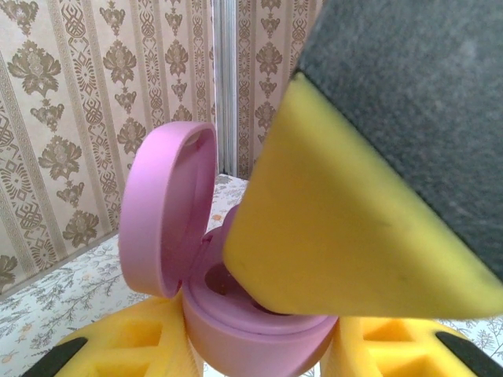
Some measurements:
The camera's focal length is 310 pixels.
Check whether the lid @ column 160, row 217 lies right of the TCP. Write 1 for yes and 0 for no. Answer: 0
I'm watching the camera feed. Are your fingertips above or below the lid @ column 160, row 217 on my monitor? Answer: below
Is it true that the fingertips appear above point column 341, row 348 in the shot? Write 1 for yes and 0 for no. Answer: 1
